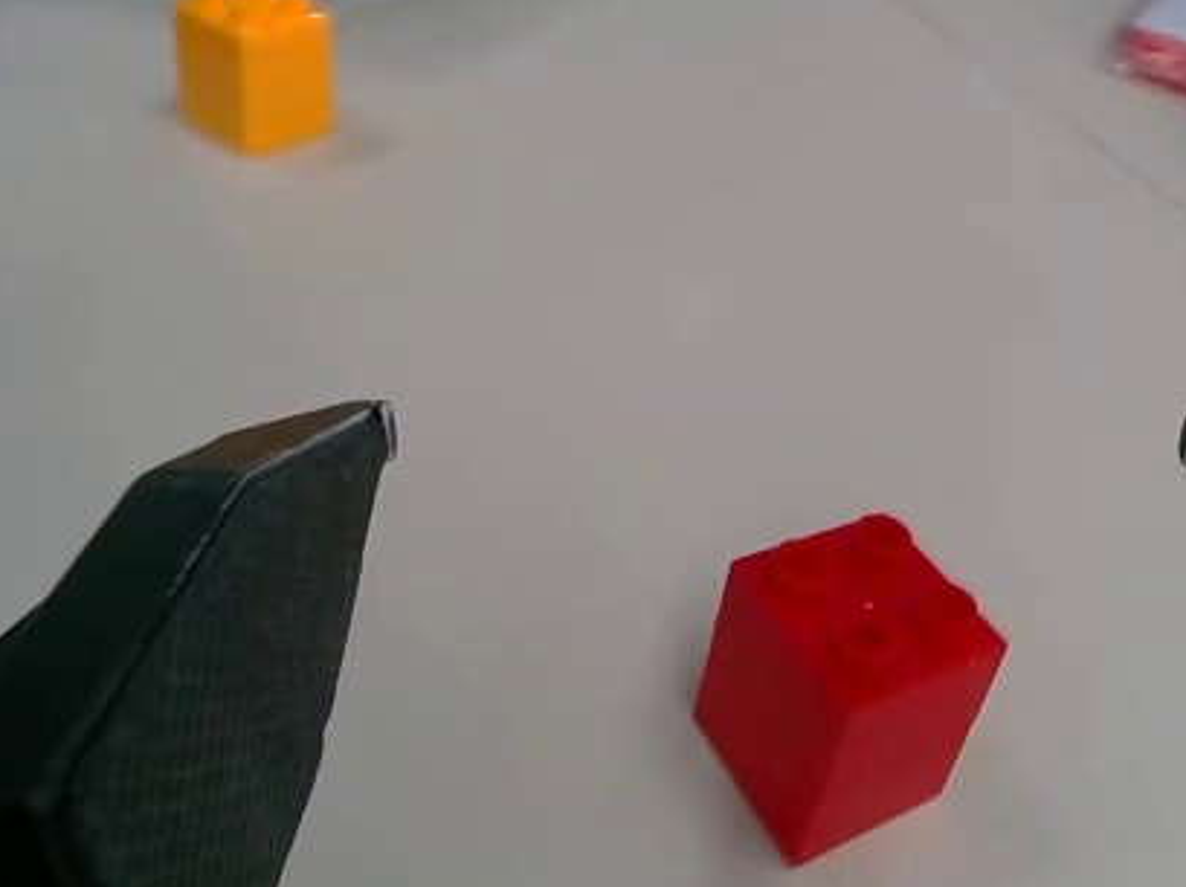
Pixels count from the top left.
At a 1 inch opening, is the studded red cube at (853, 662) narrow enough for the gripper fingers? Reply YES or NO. NO
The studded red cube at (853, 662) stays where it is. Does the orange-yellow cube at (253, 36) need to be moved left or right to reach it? Right
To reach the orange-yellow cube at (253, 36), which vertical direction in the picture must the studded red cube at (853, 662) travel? Up
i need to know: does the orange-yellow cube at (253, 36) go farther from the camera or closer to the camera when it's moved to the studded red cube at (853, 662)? Closer
